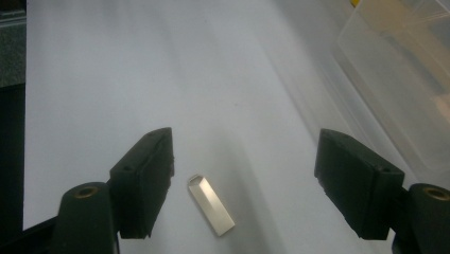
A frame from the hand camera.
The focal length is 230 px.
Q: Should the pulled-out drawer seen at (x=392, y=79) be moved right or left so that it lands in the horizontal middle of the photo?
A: left
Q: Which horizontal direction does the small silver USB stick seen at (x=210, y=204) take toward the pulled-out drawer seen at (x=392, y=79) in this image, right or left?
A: right
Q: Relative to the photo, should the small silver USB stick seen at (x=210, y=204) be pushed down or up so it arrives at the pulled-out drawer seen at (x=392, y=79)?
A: up
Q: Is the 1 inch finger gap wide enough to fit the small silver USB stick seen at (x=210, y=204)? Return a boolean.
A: true
